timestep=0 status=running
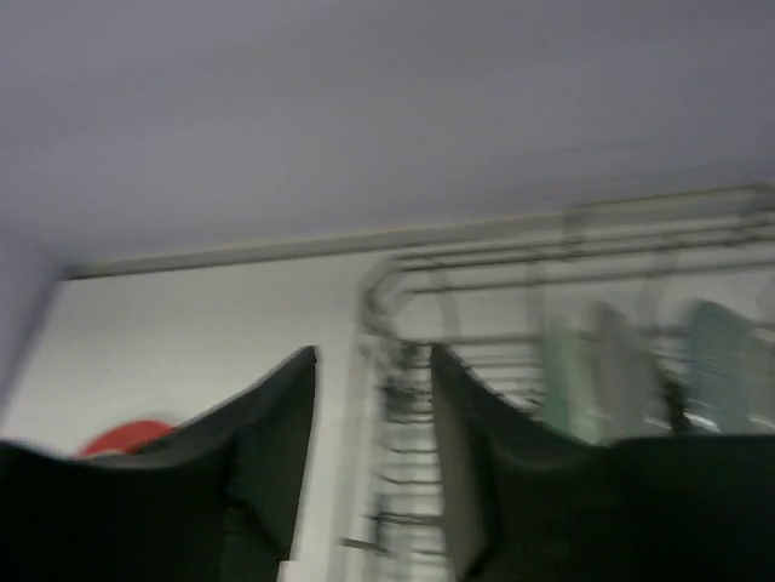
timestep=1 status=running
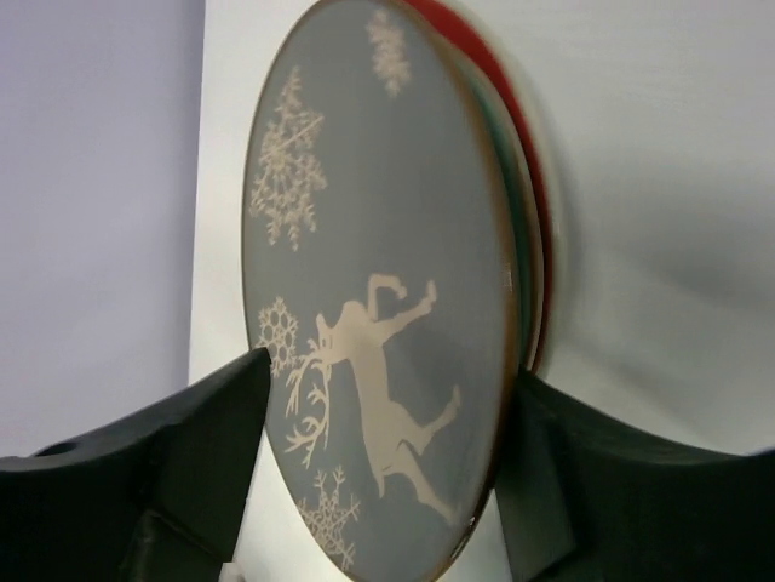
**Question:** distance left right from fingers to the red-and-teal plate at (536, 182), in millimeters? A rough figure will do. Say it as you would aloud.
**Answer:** right by fifty-five millimetres

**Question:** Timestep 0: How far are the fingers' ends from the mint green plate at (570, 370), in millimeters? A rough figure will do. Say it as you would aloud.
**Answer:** three hundred eighty-nine millimetres

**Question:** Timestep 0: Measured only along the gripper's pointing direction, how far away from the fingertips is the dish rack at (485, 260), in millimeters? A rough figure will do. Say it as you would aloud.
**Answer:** three hundred fourteen millimetres

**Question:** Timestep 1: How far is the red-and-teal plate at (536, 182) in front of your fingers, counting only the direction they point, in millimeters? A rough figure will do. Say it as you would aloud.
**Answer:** fifty-two millimetres

